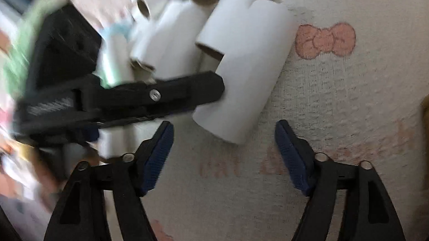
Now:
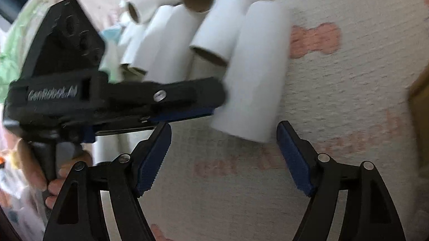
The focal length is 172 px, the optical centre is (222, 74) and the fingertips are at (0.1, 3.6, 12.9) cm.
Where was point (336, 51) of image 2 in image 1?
[350, 54]
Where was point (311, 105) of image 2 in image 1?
[320, 112]
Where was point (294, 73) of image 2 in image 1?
[305, 75]
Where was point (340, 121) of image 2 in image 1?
[349, 130]
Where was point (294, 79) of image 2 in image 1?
[305, 82]
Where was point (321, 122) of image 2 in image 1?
[329, 130]
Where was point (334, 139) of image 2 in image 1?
[342, 149]
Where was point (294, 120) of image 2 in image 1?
[301, 126]
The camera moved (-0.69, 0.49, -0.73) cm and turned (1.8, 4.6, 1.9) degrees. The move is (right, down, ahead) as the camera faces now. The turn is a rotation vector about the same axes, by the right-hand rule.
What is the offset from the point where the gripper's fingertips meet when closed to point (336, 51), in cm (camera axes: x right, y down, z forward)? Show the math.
Match in image 1: (350, 54)
Lens distortion: too large to triangulate
Estimated depth ≈ 14.8 cm
Right of the camera ≈ 11.8 cm
Down from the camera ≈ -2.4 cm
Offset = (right, down, depth) - fingertips = (11.8, -2.4, 14.8) - (0.1, 3.6, 12.9) = (11.7, -6.0, 1.9) cm
If I closed now, would that point be between the fingertips? no
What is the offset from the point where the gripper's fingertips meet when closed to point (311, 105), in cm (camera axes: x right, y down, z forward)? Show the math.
Match in image 1: (320, 112)
Lens distortion: too large to triangulate
Estimated depth ≈ 14.2 cm
Right of the camera ≈ 8.3 cm
Down from the camera ≈ 2.9 cm
Offset = (right, down, depth) - fingertips = (8.3, 2.9, 14.2) - (0.1, 3.6, 12.9) = (8.2, -0.7, 1.3) cm
If I closed now, would that point be between the fingertips? no
